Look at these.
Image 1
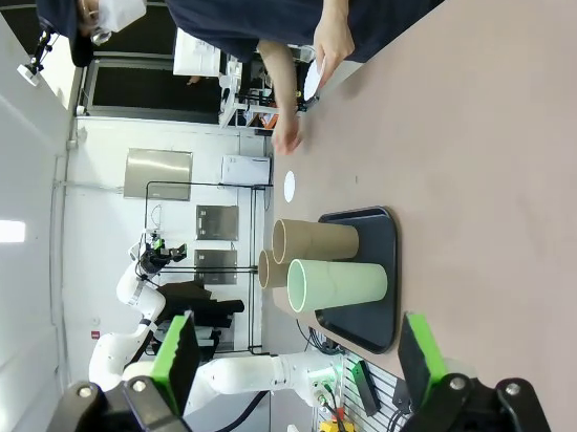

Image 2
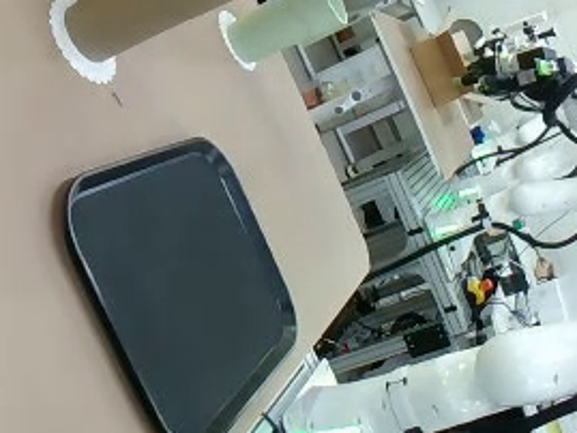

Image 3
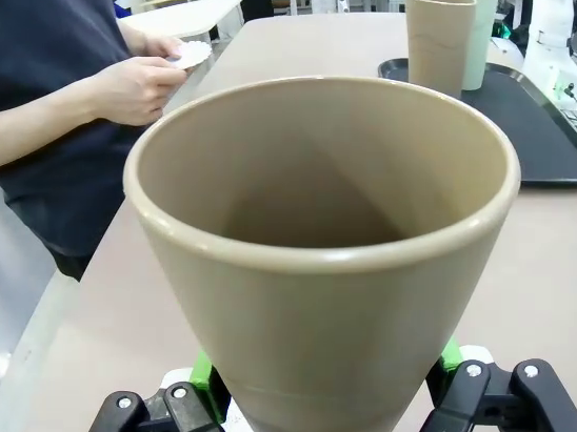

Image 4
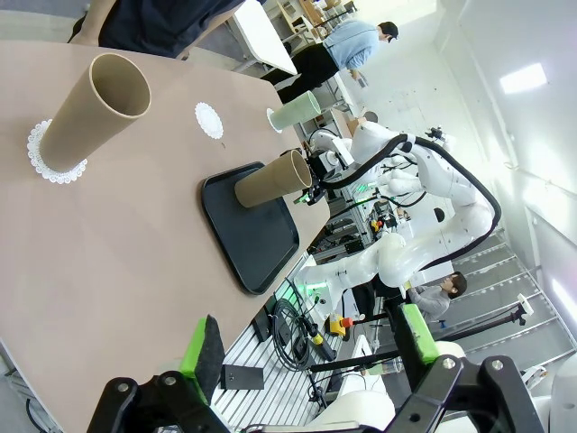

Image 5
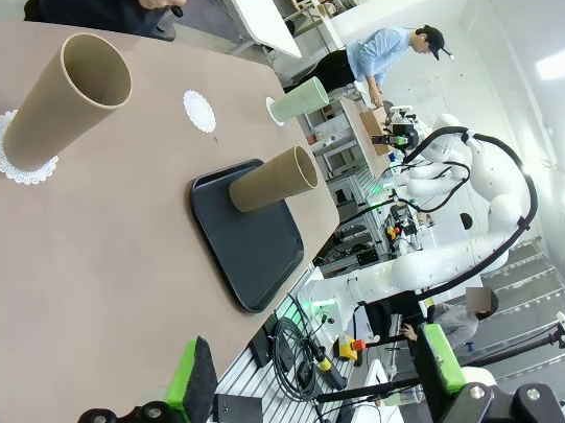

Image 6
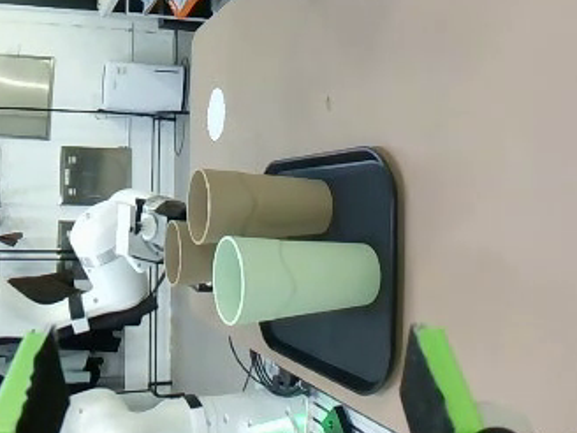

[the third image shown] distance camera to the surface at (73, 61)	44.7 centimeters
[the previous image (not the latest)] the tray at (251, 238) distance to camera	74.4 centimeters
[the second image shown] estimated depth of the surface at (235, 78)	105.9 centimeters
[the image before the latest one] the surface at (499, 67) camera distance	399.0 centimeters
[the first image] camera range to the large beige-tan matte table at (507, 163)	39.7 centimeters
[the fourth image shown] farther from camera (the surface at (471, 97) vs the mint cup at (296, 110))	The surface at (471, 97)
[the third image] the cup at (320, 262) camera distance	5.0 centimeters
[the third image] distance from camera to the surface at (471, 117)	8.2 centimeters
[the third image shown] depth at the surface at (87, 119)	42.0 centimeters
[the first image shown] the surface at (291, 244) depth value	67.8 centimeters
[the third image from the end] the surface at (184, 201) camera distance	57.1 centimeters
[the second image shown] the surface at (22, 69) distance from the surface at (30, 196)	12.5 centimeters
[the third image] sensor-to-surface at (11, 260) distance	164.5 centimeters
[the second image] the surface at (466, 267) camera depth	271.0 centimeters
